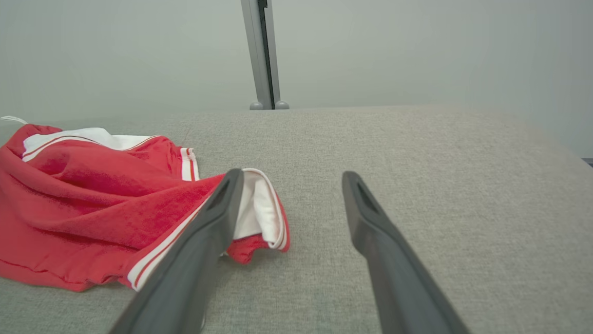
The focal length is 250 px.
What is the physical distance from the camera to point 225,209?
0.275 ft

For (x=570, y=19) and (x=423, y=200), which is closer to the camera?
(x=423, y=200)

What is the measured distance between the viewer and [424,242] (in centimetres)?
19.5

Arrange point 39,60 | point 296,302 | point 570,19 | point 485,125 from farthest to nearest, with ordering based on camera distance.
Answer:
point 39,60 → point 570,19 → point 485,125 → point 296,302

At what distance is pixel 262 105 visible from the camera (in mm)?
700

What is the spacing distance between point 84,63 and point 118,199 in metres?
0.708

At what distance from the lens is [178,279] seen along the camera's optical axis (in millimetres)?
60

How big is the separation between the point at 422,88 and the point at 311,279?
627 millimetres

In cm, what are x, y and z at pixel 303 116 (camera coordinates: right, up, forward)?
(1.0, 7.7, 38.0)

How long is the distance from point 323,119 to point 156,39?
0.522 metres

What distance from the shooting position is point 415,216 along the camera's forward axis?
215 mm

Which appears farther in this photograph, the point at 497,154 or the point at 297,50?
the point at 297,50

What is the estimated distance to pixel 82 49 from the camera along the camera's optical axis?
632mm

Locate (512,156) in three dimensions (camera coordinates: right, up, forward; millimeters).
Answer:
(241, 12, 274)

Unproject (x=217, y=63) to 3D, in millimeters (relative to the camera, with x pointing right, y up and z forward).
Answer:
(-203, 266, 640)

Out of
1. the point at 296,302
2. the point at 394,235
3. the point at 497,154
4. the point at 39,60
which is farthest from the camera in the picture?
the point at 39,60

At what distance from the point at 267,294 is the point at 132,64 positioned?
730 mm

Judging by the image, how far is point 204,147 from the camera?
312 millimetres

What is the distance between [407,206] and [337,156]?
0.092 m

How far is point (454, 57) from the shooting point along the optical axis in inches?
23.23

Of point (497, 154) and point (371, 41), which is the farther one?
point (371, 41)

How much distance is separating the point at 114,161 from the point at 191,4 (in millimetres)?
510

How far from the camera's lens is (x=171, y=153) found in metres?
0.282
